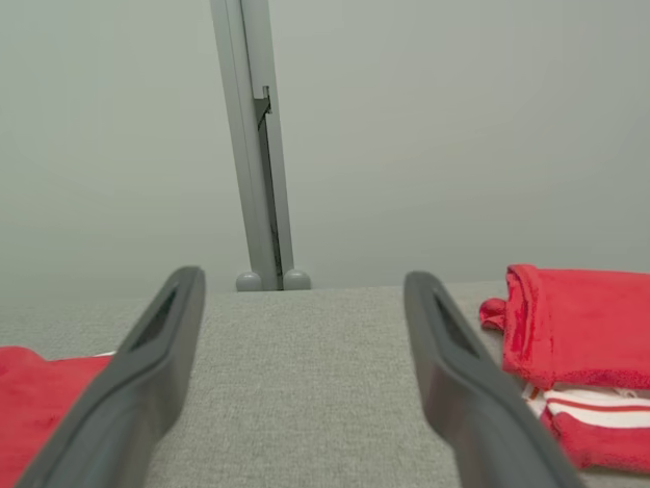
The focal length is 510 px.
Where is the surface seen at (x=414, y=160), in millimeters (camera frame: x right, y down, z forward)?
(115, -109, 665)

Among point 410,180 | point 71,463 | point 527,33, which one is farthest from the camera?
point 410,180

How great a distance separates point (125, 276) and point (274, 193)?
0.263 m

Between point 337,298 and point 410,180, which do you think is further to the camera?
point 410,180

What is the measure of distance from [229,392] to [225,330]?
7.9cm

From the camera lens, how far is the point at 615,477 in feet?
0.780

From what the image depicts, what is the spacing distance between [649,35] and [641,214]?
0.221m

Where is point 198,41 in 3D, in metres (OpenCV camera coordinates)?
(-0.155, -0.248, 0.622)

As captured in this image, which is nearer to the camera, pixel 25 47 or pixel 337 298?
pixel 337 298

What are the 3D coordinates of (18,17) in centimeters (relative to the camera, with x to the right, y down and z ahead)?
(-38.1, -28.2, 61.9)

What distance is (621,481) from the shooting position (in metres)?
0.236

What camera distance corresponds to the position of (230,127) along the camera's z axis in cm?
66.2

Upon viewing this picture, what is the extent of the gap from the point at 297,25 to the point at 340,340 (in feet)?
1.362

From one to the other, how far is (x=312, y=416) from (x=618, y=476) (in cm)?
15.2

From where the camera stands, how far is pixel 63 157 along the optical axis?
2.261 feet

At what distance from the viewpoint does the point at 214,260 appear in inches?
29.00

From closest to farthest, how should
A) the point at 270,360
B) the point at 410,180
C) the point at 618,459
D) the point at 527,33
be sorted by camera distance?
the point at 618,459
the point at 270,360
the point at 527,33
the point at 410,180

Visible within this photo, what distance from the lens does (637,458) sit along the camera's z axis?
235 mm

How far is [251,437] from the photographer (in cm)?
27.1

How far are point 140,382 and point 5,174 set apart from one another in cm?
76.4

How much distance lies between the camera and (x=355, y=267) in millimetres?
734

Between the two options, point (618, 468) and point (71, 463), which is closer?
point (71, 463)

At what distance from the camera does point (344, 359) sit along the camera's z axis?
1.095ft
